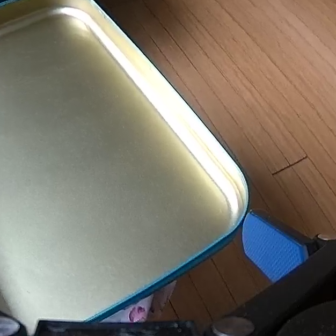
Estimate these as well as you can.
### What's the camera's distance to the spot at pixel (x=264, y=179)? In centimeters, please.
~72.3 cm

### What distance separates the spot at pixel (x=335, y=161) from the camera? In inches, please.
~29.7 in

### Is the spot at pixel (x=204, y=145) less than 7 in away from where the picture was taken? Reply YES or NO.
NO

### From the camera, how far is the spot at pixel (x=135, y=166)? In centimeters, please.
~30.1 cm

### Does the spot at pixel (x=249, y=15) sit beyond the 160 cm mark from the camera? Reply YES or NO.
NO

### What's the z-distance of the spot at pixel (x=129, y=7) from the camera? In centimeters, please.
~92.8 cm

